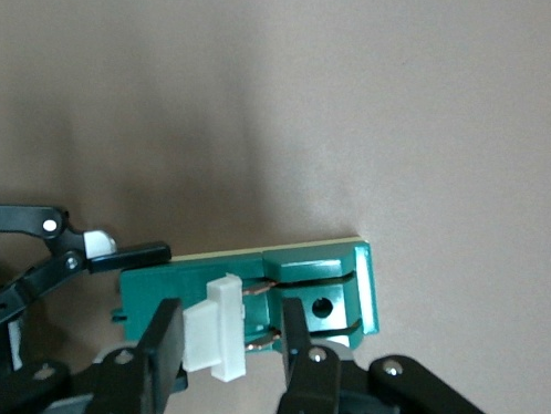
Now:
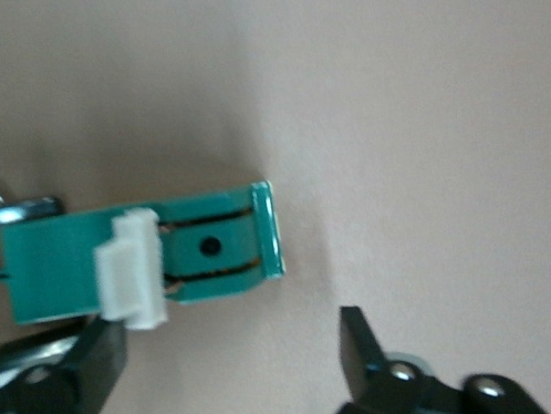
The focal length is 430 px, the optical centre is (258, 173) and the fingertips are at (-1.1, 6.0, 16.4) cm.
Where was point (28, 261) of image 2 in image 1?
[143, 306]
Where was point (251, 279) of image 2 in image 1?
[356, 341]
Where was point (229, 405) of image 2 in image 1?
out of view
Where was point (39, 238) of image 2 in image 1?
[154, 285]
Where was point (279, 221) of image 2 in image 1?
[375, 280]
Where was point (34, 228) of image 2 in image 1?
[151, 275]
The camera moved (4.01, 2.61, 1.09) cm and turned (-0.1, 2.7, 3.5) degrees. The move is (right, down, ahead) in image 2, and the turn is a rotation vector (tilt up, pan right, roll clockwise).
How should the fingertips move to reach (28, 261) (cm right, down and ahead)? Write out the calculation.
Same point in image 1: (143, 306)
Lens distortion: small
Without the rotation = (143, 306) rotated by (0.1, -2.7, -3.5) degrees = (130, 314)
Parallax in x = 130 - 28 = 102 px
Pixels from centre = 130 - 258 = -128 px
Depth = (focal length * move right - pixels from centre * move ahead) / parallax = (430 * 4.01 - (-128) * 1.09) / 102 = (1724.3 - (-139.52)) / 102 = 1863.82 / 102 = 18.3 cm
Right of the camera: about -10.0 cm
Down from the camera: about 3.8 cm
From the fingertips = (right, down, depth) - fingertips = (-10.0, 3.8, 18.3) - (-1.1, 6.0, 16.4) = (-8.9, -2.2, 1.9) cm
Would closing now pinch that exact spot? no
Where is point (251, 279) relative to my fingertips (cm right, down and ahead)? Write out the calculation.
Same point in image 1: (356, 341)
Lens distortion: small
Without the rotation = (356, 341) rotated by (0.1, -2.7, -3.5) degrees = (345, 333)
Parallax in x = 345 - 251 = 94 px
Pixels from centre = 345 - 258 = 87 px
Depth = (focal length * move right - pixels from centre * move ahead) / parallax = (430 * 4.01 - 87 * 1.09) / 94 = (1724.3 - 94.83) / 94 = 1629.47 / 94 = 17.3 cm
Right of the camera = (x - centre x) * depth / focal length = (251 - 258) * 17.3 / 430 = -0.3 cm
Down from the camera = (y - centre y) * depth / focal length = (279 - 173) * 17.3 / 430 = 4.3 cm
From the fingertips = (right, down, depth) - fingertips = (-0.3, 4.3, 17.3) - (-1.1, 6.0, 16.4) = (0.8, -1.7, 0.9) cm
Would closing now pinch that exact spot? maybe
